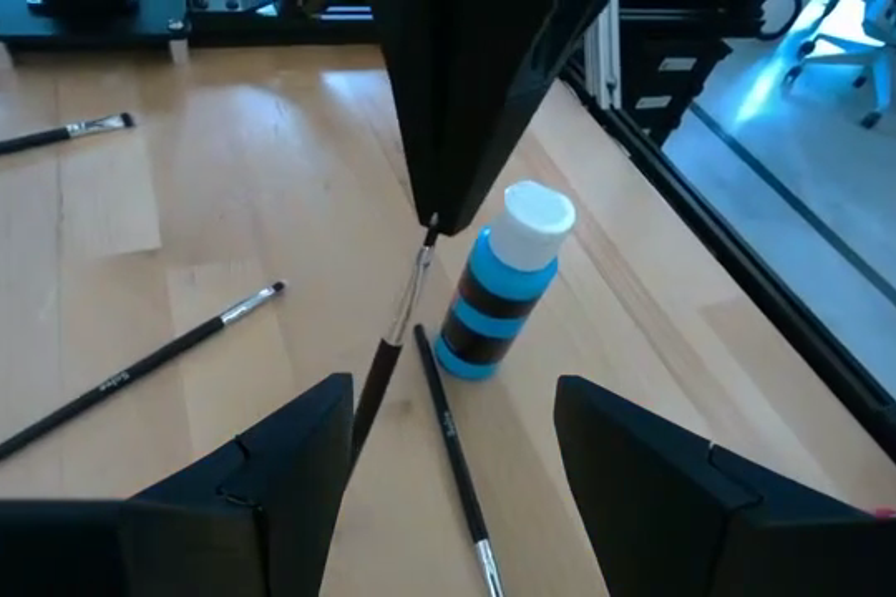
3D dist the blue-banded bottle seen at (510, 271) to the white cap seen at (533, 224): 2.3 centimeters
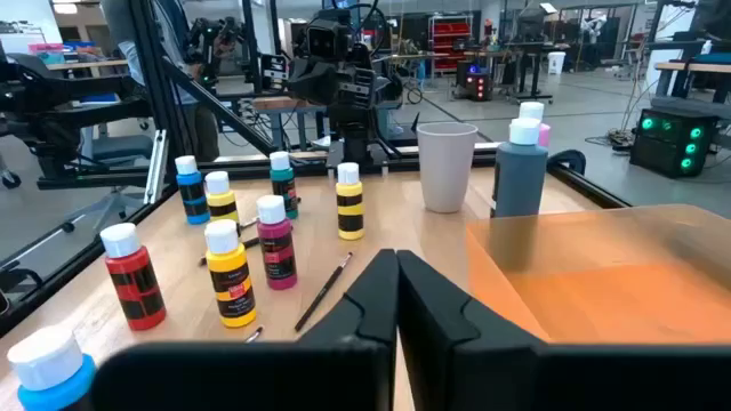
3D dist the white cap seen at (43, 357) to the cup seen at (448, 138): 44.8 centimeters
